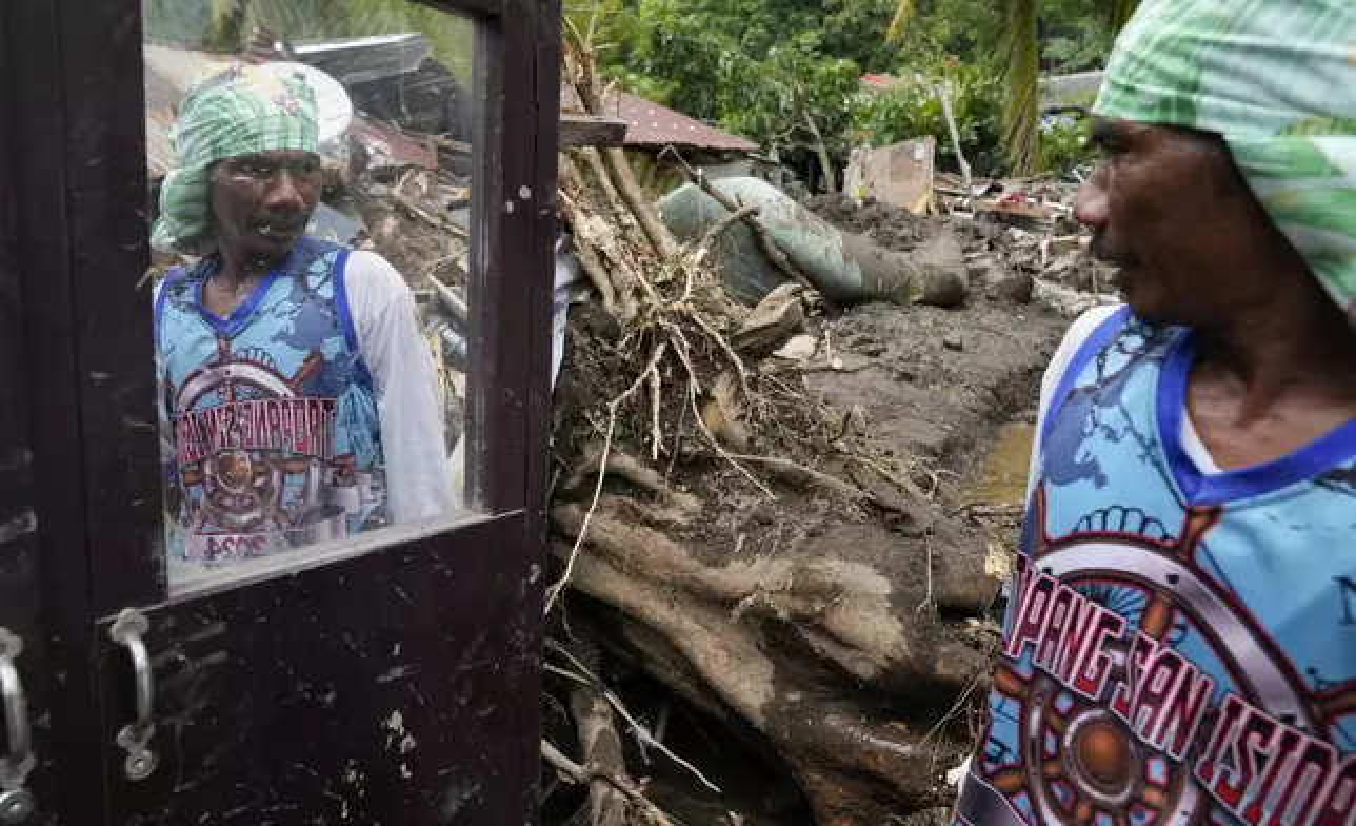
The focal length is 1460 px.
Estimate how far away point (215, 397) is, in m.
1.537
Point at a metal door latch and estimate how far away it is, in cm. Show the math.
Position in the image: (146, 696)
Edges: (133, 610), (142, 778)
Apparent size = √((142 - 133)² + (778 - 610)²) = 168 px
Real size ≈ 15.1 cm
Depth = focal length × real size / apparent size = 1460 × 15.1 / 168 = 131.2 cm
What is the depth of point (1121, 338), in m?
1.270
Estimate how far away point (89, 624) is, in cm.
127.1
